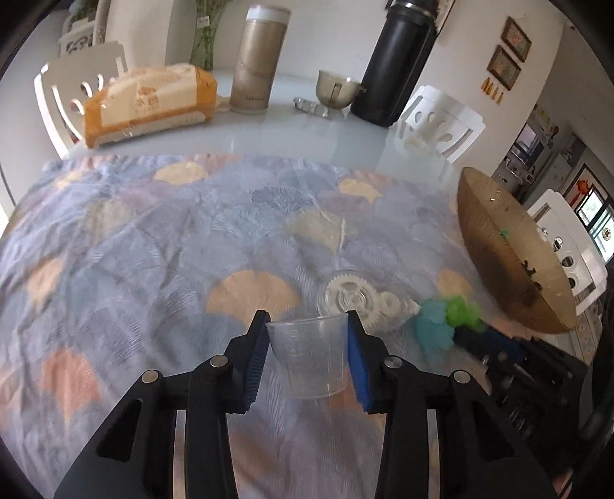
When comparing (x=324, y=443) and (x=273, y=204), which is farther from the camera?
(x=273, y=204)

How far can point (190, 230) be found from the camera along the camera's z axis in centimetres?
16.1

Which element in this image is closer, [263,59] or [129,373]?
[129,373]

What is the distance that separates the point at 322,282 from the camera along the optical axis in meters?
0.17

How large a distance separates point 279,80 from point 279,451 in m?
0.80

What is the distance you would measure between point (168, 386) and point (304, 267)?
12.2cm

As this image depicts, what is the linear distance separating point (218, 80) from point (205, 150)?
1.478 feet

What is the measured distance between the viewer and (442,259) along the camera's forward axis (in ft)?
0.73

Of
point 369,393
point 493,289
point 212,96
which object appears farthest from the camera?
point 212,96

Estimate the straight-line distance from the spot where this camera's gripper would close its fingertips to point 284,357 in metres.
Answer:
0.03

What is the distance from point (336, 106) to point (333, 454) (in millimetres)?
589

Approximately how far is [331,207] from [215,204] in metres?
0.11

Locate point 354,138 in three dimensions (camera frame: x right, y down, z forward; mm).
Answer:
(88, -204, 367)

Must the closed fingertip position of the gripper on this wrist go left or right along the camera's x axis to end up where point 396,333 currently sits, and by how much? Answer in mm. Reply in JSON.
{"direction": "right", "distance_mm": 67}

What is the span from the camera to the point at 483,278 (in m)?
0.20

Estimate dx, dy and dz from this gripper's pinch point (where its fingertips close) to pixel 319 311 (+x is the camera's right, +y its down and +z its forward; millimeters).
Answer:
(10, 1, 20)

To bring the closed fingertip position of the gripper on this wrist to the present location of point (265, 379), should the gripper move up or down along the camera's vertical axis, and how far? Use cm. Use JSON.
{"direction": "down", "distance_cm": 3.3}

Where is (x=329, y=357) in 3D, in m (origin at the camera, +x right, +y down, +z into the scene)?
(0.012, 0.048, 0.104)

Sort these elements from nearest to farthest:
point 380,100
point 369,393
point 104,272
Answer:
point 369,393 → point 104,272 → point 380,100

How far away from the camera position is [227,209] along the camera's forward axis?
7.23 inches

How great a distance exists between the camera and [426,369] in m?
0.14

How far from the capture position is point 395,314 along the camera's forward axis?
0.497 ft

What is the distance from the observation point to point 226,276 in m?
0.15

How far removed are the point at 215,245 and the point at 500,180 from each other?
4.53 m

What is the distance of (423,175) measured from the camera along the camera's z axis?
1.165 ft

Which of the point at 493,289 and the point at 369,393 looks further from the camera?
the point at 493,289

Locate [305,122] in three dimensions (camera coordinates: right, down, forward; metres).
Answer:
(0.002, -0.229, 0.358)
